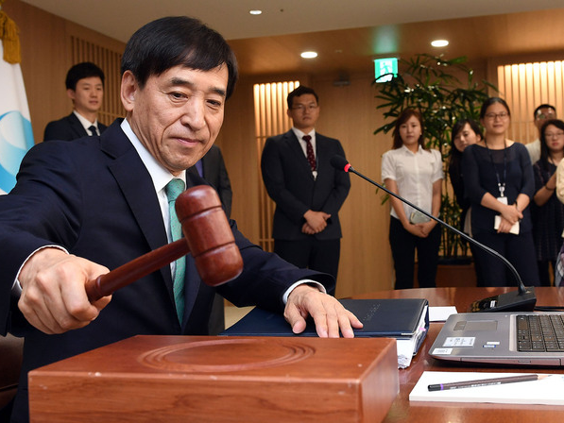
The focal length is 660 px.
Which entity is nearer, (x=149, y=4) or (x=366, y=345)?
(x=366, y=345)

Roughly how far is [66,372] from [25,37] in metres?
4.76

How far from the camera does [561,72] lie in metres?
6.81

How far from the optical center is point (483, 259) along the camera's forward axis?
150 inches

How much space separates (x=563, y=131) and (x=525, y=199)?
34.0 inches

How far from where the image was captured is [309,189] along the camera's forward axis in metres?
4.55

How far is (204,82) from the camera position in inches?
49.6

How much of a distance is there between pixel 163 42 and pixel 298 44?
206 inches

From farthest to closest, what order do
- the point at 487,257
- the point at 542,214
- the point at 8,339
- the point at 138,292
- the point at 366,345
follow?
the point at 542,214, the point at 487,257, the point at 8,339, the point at 138,292, the point at 366,345

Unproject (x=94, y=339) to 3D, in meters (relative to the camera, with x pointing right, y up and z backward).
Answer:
(-0.33, -0.22, -1.16)

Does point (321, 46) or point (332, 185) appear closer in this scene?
point (332, 185)

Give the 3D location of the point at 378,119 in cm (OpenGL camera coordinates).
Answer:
(111, 106, -752)

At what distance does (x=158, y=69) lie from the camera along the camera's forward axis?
1.25 meters

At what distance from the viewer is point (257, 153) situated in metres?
7.84

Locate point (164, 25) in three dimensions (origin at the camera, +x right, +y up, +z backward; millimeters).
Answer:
(-220, 351, -1247)

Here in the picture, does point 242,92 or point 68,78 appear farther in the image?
point 242,92

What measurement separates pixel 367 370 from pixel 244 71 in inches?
280

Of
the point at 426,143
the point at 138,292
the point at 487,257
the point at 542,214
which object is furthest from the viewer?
the point at 426,143

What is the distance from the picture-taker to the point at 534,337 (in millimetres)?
1162

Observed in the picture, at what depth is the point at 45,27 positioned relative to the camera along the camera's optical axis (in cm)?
510

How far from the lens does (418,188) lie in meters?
4.79

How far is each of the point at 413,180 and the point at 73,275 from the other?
4.24 m

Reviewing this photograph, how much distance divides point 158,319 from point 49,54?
4448mm
